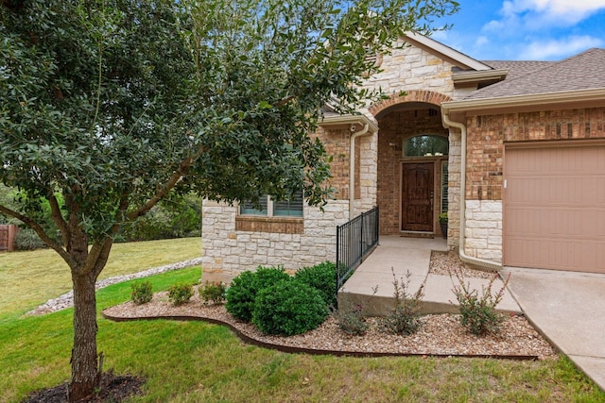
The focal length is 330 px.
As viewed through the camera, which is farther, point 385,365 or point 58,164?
point 385,365

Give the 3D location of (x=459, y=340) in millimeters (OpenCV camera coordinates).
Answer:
(1776, 1568, 3689)

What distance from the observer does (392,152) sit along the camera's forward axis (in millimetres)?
10219

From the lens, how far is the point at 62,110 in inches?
108

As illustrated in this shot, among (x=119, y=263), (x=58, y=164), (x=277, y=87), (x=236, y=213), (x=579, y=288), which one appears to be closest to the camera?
(x=58, y=164)

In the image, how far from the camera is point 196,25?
2609 mm

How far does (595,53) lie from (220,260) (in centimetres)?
955

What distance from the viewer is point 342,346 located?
3848mm

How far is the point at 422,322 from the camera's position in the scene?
160 inches

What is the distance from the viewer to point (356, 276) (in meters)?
5.41

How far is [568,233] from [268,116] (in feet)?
19.2

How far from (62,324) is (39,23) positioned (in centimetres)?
567

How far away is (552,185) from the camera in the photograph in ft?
18.9

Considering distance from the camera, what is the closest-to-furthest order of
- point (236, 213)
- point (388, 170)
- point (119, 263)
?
point (236, 213), point (388, 170), point (119, 263)

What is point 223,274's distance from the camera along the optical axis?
7930 millimetres

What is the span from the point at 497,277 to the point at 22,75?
21.4ft

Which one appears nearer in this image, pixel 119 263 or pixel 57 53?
pixel 57 53

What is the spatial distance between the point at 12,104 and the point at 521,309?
18.0 ft

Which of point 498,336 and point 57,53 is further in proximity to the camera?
point 498,336

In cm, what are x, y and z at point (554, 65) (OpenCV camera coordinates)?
(520, -281, 675)

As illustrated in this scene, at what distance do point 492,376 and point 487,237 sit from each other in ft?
11.3

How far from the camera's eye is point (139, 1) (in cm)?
315

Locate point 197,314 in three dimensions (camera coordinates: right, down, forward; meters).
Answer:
(-1.88, 2.02, 5.84)
